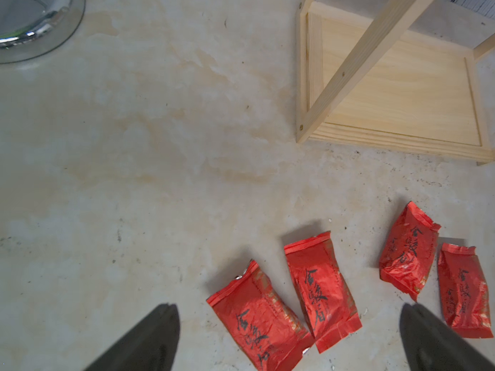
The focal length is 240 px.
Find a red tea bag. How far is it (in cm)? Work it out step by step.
Pixel: (407, 258)
Opposite edges: (396, 287), (424, 212)
Span in pixels = sqrt((424 - 396)^2 + (287 - 212)^2) = 80 px
Real span ≈ 9.3 cm
Distance = focal length * real span / span in pixels = 240 * 9.3 / 80 = 27.9 cm
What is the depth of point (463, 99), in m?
0.37
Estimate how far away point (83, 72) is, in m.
0.24
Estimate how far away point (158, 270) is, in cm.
22.3
